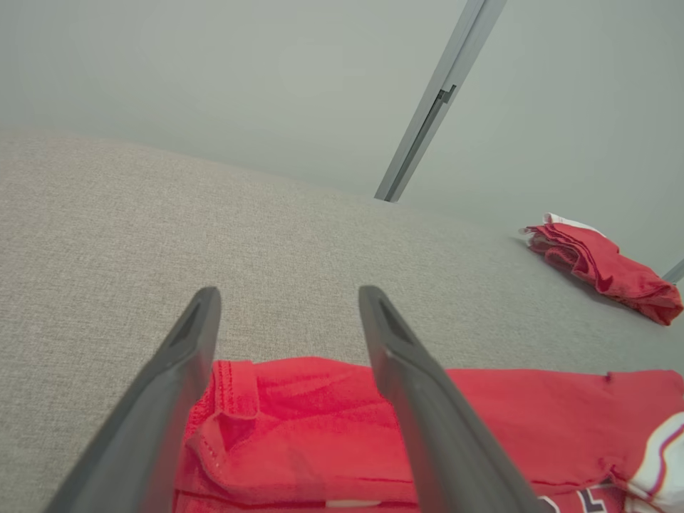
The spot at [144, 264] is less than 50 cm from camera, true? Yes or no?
Yes
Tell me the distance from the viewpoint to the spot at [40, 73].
About 52.0 cm
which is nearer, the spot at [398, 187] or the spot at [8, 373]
The spot at [8, 373]
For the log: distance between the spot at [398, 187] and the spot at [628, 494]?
About 67.8 cm
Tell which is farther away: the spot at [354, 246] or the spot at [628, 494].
The spot at [354, 246]
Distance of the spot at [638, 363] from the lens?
About 36.8 cm
